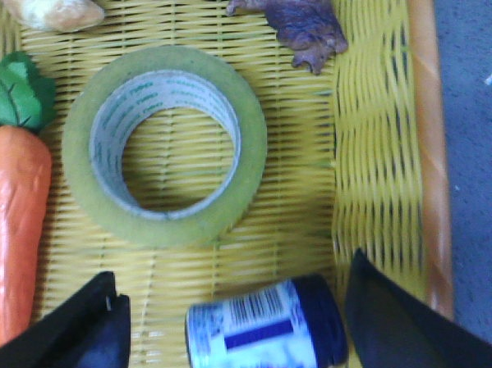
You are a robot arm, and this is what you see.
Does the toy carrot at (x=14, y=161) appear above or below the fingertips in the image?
Above.
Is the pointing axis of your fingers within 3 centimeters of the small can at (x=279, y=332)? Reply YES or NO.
NO.
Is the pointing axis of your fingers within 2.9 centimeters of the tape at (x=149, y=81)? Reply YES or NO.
NO.
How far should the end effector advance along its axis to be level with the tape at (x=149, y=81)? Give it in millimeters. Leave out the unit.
139
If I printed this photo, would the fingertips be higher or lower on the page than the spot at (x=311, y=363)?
Higher.
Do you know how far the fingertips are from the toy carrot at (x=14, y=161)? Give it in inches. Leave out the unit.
7
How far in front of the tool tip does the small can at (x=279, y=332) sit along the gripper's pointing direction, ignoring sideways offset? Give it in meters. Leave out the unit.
0.07
